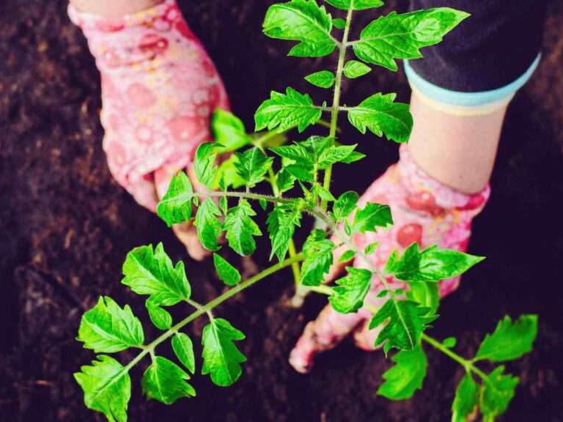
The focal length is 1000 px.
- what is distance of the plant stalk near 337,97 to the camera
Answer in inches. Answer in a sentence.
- Measured from the camera, the plant stalk near 337,97 is 25.7 inches away.
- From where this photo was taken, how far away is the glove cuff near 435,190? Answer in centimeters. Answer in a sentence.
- Seen from the camera, the glove cuff near 435,190 lies at a depth of 89.5 centimeters.
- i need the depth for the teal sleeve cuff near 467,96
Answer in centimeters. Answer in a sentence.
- The teal sleeve cuff near 467,96 has a depth from the camera of 83.1 centimeters.
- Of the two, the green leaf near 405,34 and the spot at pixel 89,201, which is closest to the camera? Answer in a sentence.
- Looking at the green leaf near 405,34 and the spot at pixel 89,201, the camera sits closer to the green leaf near 405,34.
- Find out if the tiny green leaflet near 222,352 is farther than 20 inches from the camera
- Yes
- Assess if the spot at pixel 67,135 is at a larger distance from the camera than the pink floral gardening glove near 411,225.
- Yes
